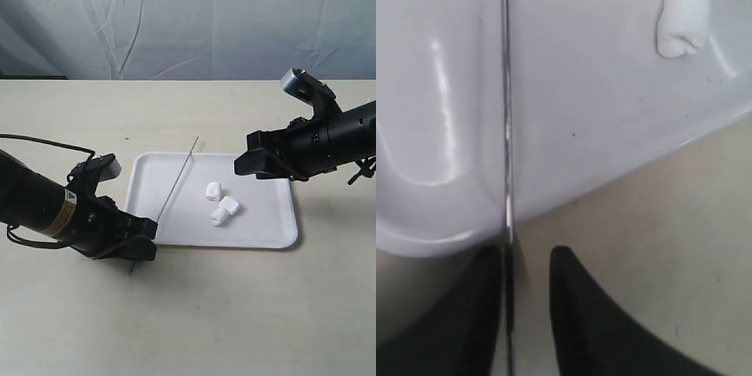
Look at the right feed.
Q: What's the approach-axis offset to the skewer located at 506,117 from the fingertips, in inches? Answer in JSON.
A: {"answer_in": 0.9}
